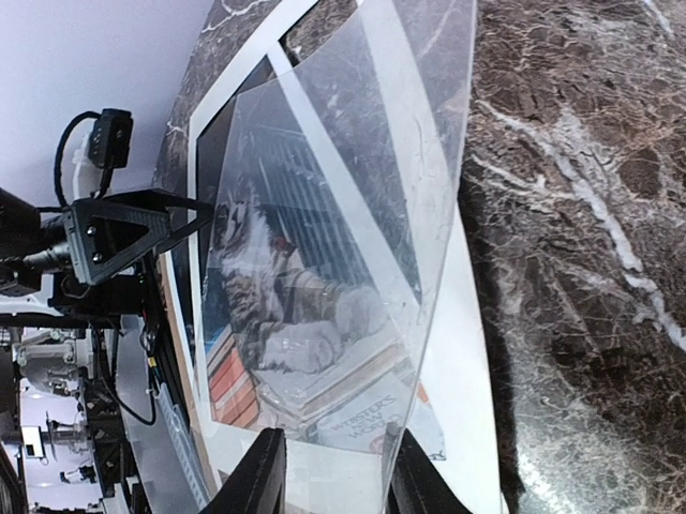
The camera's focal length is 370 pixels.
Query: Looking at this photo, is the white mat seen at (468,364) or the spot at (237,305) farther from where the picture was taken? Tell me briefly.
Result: It's the spot at (237,305).
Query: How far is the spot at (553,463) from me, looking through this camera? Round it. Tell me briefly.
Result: 4 inches from the camera.
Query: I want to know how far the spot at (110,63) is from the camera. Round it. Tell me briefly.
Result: Close to 18 inches.
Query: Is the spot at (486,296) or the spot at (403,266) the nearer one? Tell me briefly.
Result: The closer one is the spot at (486,296).
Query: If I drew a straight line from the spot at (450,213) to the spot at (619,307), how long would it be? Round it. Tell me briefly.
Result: Just about 3 inches.
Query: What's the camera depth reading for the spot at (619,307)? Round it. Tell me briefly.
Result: I'd estimate 4 inches.
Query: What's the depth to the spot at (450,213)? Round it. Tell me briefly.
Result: It's roughly 6 inches from the lens.
